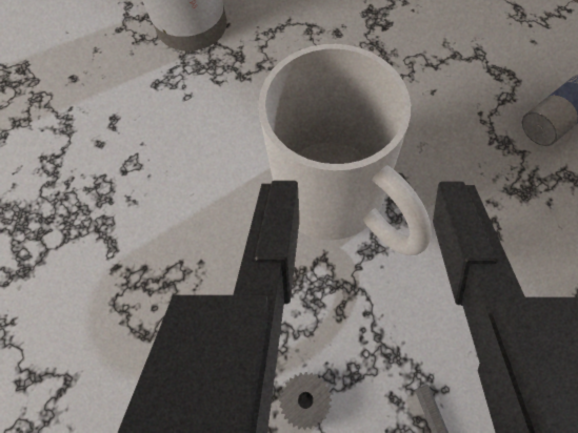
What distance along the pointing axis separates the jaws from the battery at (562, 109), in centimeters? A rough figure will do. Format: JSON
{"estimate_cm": 15}
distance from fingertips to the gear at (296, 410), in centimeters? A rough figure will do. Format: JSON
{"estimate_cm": 13}
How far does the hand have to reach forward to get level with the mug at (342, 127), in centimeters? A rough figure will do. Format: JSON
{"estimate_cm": 13}
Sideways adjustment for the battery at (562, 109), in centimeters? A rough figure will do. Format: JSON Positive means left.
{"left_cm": -13}
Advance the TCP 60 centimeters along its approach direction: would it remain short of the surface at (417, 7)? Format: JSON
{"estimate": false}
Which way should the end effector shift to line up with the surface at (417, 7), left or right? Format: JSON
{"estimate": "right"}
